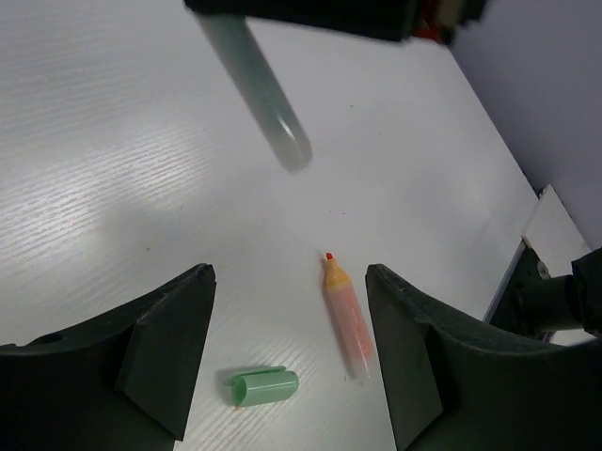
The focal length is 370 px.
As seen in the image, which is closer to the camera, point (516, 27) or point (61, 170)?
point (61, 170)

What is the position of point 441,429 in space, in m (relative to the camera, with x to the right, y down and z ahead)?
(0.028, 0.040, 0.074)

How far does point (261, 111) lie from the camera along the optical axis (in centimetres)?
14.8

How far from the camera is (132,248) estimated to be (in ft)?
0.737

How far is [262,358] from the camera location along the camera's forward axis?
0.827 feet

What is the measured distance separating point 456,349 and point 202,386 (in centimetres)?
19.9

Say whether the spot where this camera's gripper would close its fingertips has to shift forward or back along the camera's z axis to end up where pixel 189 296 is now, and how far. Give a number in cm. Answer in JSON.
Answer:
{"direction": "back", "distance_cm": 3.0}

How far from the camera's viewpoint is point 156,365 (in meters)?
0.093

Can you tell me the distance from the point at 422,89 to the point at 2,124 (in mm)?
456

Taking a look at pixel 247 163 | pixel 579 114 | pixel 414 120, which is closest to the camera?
pixel 247 163

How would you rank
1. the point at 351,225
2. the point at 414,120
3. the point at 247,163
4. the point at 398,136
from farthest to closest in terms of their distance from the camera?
the point at 414,120
the point at 398,136
the point at 351,225
the point at 247,163

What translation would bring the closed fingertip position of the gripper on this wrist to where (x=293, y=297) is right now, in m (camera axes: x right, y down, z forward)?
(-0.002, 0.034, 0.131)

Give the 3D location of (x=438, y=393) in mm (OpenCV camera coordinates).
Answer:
(26, 31, 69)

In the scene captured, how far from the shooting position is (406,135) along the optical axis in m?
0.436

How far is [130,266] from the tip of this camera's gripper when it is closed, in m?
0.122

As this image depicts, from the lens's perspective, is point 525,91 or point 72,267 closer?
point 72,267

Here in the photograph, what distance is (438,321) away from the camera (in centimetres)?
8.5

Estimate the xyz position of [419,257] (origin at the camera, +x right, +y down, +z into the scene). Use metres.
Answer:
(0.121, 0.028, 0.383)

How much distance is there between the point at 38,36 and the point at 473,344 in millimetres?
294

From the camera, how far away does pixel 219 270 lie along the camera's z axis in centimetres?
25.3

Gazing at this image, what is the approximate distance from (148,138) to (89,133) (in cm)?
3.5

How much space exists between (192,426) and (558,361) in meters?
0.222

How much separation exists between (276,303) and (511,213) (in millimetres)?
424

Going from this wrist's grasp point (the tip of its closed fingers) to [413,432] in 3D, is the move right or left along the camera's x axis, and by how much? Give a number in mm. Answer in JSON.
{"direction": "right", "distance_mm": 32}

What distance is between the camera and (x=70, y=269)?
203 millimetres

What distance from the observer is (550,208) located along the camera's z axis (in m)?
0.611

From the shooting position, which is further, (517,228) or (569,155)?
(569,155)
